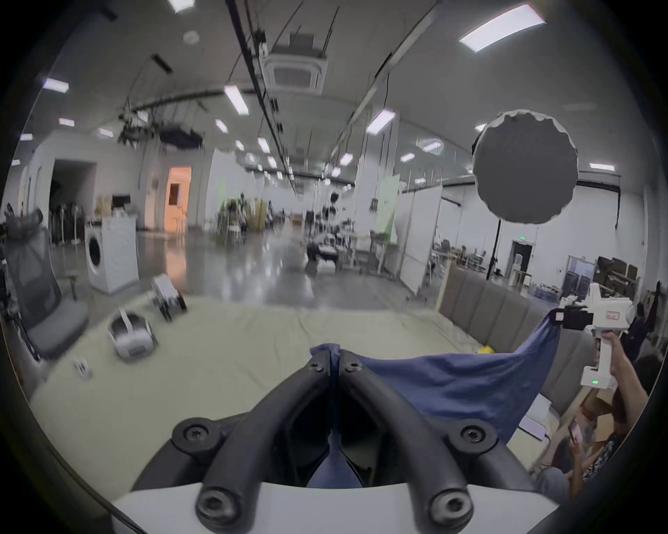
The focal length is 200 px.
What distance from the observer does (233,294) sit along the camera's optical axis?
2.27m

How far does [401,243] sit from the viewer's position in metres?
3.79

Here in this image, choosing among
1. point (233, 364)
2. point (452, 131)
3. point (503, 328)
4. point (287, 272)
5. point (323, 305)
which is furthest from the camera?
point (452, 131)

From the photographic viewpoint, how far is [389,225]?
394.2cm

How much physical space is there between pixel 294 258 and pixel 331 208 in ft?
4.53

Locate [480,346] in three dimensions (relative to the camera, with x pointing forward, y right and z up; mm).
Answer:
(854, 819, -447)

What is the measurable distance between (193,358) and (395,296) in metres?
2.84

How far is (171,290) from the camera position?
772 millimetres

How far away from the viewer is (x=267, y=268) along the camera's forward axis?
3.46 metres

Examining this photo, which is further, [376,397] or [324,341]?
[324,341]

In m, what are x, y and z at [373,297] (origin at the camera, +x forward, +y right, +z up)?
(2.861, 0.580, -0.445)

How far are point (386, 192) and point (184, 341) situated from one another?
4595 millimetres

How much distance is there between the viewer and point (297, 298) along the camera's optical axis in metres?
2.49

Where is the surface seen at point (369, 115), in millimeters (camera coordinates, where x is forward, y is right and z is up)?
(5332, 1174, 5166)

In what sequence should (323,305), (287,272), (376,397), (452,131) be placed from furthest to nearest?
(452,131), (287,272), (323,305), (376,397)

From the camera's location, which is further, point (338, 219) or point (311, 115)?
point (311, 115)

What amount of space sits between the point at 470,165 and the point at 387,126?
13.259ft

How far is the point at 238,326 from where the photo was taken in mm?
820

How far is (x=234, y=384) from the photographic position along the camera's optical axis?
19.94 inches

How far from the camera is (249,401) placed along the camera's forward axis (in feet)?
1.52

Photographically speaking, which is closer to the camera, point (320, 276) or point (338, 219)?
point (320, 276)

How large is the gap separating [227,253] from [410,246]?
3830 millimetres

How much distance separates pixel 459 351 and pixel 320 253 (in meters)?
3.49
